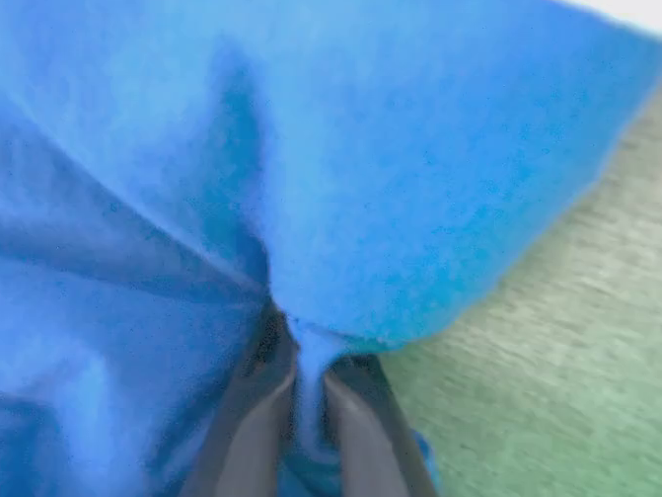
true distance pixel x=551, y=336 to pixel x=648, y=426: 1.9 centimetres
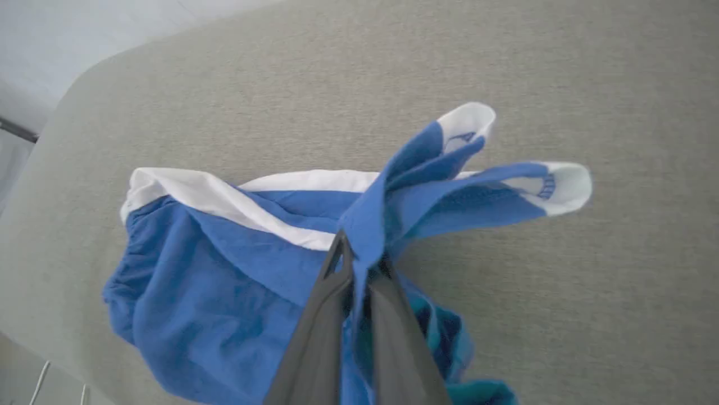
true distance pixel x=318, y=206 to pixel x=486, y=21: 21.1 centimetres
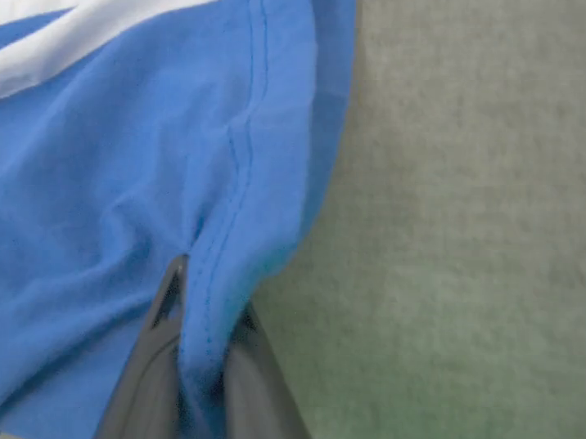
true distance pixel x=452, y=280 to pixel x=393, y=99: 5.5 centimetres
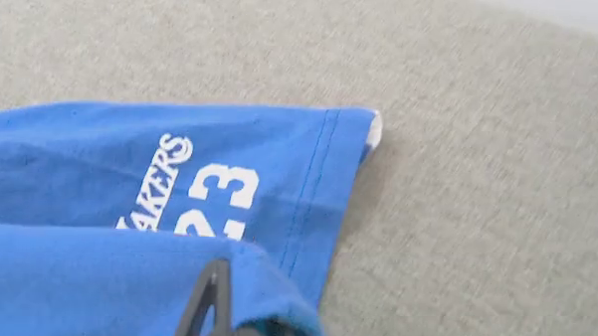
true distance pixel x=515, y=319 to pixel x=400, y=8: 21.2 centimetres
